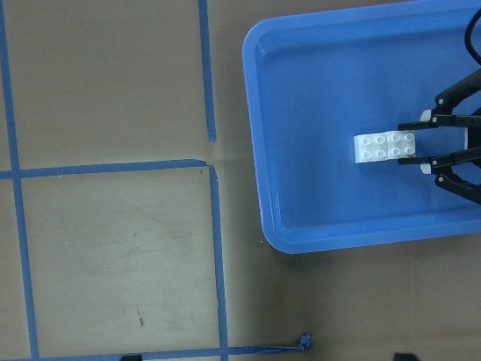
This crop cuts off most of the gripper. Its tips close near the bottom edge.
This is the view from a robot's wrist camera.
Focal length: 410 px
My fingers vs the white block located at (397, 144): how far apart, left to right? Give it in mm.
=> Right 171 millimeters.
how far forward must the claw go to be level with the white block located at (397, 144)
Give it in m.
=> 0.322 meters.
